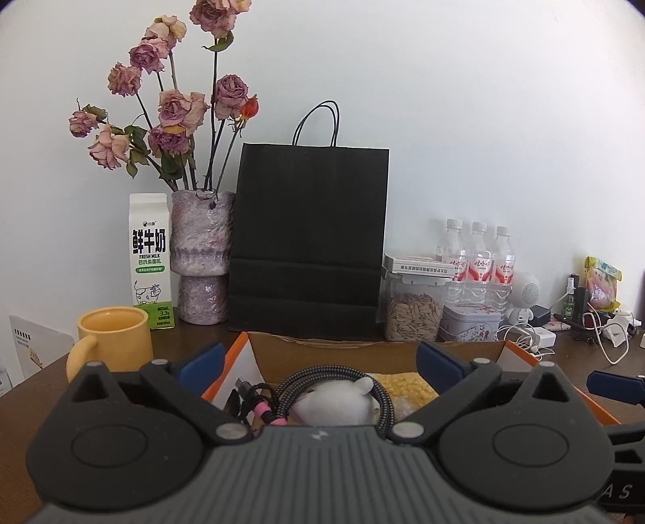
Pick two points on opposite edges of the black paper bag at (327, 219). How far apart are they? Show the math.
Physical span ≈ 24.8 cm
Edge pixels: (234, 213), (384, 224)
Span in the image = √((384 − 234)² + (224 − 213)²) = 150 px
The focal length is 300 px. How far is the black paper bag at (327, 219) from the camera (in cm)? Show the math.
Depth = focal length × physical span ÷ span in the image = 300 × 24.8 ÷ 150 = 49.6 cm
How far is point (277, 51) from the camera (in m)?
0.537
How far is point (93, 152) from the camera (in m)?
0.339
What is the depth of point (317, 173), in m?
0.479
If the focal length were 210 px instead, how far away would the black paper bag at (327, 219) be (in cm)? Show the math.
Depth = focal length × physical span ÷ span in the image = 210 × 24.8 ÷ 150 = 34.7 cm
